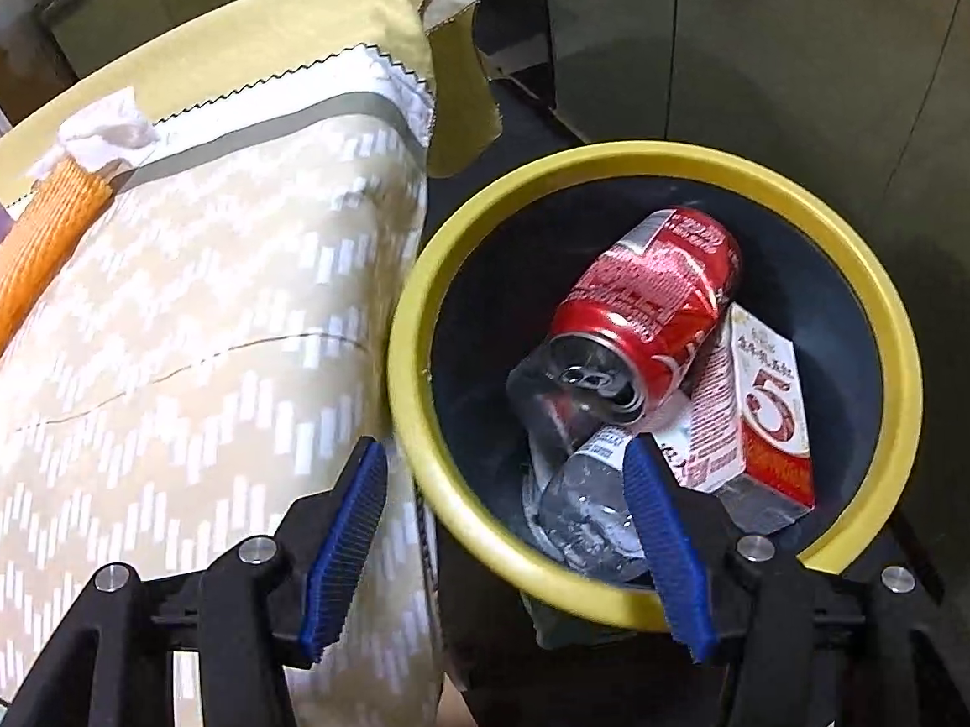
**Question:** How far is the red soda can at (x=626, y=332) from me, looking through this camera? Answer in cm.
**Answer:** Around 21.5 cm.

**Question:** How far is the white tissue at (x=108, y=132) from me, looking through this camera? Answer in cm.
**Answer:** Around 23.2 cm.

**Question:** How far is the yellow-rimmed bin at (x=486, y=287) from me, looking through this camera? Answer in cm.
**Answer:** Around 25.6 cm.

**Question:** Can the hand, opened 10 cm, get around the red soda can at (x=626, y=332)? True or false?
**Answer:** True.

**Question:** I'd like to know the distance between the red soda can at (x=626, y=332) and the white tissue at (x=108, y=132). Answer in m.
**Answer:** 0.314 m or so.

